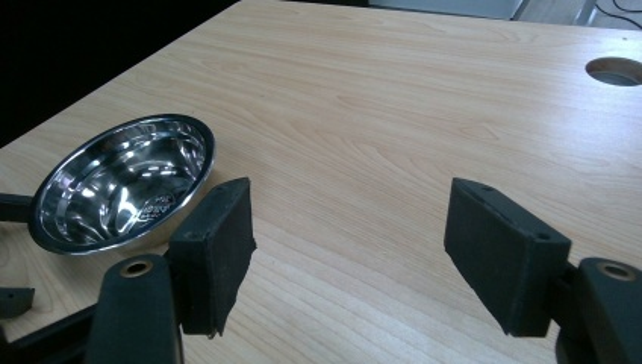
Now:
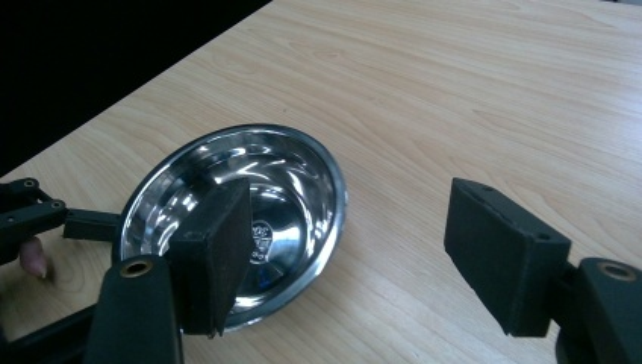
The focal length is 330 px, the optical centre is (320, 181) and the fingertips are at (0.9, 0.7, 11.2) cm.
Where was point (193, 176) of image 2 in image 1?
[105, 160]
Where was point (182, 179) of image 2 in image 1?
[95, 163]
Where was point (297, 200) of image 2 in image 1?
[191, 174]
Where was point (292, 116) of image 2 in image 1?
[199, 115]
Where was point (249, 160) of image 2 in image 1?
[153, 146]
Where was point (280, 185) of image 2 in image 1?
[175, 163]
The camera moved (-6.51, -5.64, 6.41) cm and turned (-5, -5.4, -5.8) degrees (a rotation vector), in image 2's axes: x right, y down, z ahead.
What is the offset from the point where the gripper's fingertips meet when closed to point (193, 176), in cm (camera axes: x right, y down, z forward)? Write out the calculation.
Same point in image 1: (105, 160)
Lens distortion: small
Without the rotation = (105, 160) rotated by (5, 5.4, 5.8) degrees = (149, 114)
Parallax in y = 114 - 176 = -62 px
Pixels from centre = 114 - 181 = -67 px
Depth = (focal length * move down - pixels from centre * move ahead) / parallax = (330 * (-5.64) - (-67) * 6.41) / (-62) = (-1861.2 - (-429.47)) / (-62) = -1431.73 / (-62) = 23.1 cm
Right of the camera = (x - centre x) * depth / focal length = (193 - 320) * 23.1 / 330 = -8.9 cm
Down from the camera = (y - centre y) * depth / focal length = (176 - 181) * 23.1 / 330 = -0.3 cm
Offset = (right, down, depth) - fingertips = (-8.9, -0.3, 23.1) - (0.9, 0.7, 11.2) = (-9.8, -1.0, 11.9) cm
Between the fingers? no
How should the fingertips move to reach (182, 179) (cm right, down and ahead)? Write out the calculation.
Same point in image 1: (95, 163)
Lens distortion: small
Without the rotation = (95, 163) rotated by (5, 5.4, 5.8) degrees = (140, 116)
Parallax in y = 116 - 179 = -63 px
Pixels from centre = 116 - 181 = -65 px
Depth = (focal length * move down - pixels from centre * move ahead) / parallax = (330 * (-5.64) - (-65) * 6.41) / (-63) = (-1861.2 - (-416.65)) / (-63) = -1444.55 / (-63) = 22.9 cm
Right of the camera = (x - centre x) * depth / focal length = (182 - 320) * 22.9 / 330 = -9.6 cm
Down from the camera = (y - centre y) * depth / focal length = (179 - 181) * 22.9 / 330 = -0.1 cm
Offset = (right, down, depth) - fingertips = (-9.6, -0.1, 22.9) - (0.9, 0.7, 11.2) = (-10.5, -0.8, 11.7) cm
Between the fingers? no
